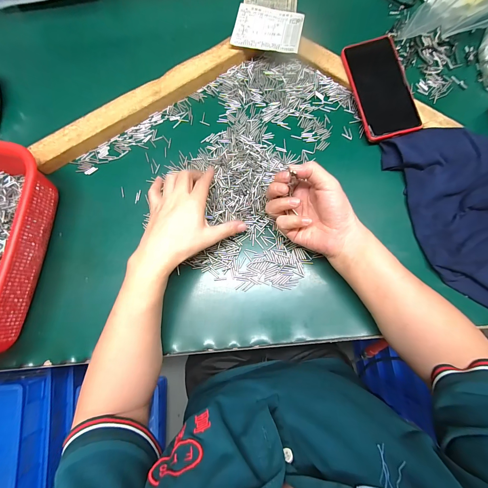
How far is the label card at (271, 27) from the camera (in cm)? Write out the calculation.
Edges: (234, 23), (300, 36)
Physical size across the view ≈ 11.1 cm
Size in the image = √((300 − 234)² + (36 − 23)²) = 67 px
Focal length ≈ 250 px
Depth = focal length × physical size / size in the image = 250 × 11.1 / 67 = 41.4 cm
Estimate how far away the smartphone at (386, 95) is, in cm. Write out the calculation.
Edges: (367, 40), (397, 135)
Physical size across the view ≈ 15.3 cm
Size in the image = √((397 − 367)² + (135 − 40)²) = 100 px
Depth = focal length × physical size / size in the image = 250 × 15.3 / 100 = 38.2 cm
